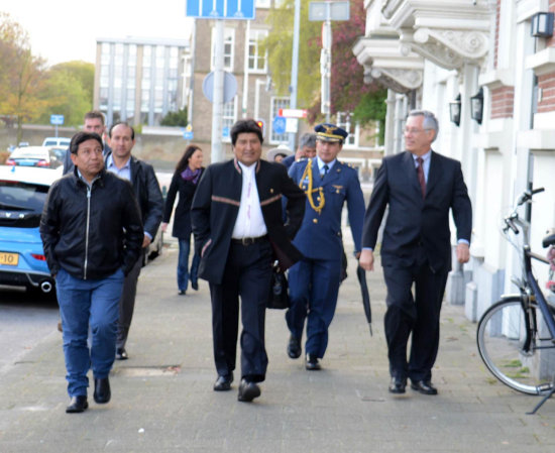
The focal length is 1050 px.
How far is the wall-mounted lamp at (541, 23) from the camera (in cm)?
829.7
